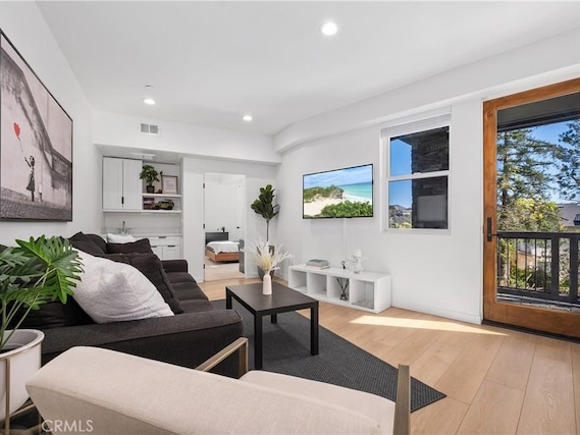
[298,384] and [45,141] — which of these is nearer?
[298,384]

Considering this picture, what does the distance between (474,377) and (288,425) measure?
2136 mm

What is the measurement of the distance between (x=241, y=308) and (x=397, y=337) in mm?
1859

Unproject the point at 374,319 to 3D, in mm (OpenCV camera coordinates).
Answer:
(936, 1122, 3172)

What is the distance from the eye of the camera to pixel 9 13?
69.0 inches

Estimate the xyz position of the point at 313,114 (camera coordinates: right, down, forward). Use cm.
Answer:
(36, -156, 439)

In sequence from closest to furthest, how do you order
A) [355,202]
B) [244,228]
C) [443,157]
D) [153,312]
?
[153,312] < [443,157] < [355,202] < [244,228]

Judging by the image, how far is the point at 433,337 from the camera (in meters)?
2.63

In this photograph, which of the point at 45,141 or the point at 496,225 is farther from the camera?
the point at 496,225

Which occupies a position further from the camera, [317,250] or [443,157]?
[317,250]

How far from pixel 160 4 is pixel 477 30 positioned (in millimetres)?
2500

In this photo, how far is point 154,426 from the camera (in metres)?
0.45

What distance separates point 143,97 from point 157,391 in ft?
13.3

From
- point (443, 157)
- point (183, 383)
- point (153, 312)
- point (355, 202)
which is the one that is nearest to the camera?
point (183, 383)

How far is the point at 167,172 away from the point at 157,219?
92 cm

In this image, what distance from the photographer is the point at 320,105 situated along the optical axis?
13.2 feet

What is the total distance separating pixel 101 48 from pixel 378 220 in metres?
3.47

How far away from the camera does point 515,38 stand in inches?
96.5

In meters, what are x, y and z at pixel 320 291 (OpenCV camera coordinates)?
(0.45, 1.08, 4.22)

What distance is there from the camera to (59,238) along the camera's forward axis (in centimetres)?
131

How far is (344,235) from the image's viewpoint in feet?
13.9

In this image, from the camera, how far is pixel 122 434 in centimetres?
49

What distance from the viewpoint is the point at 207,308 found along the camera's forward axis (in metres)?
2.12
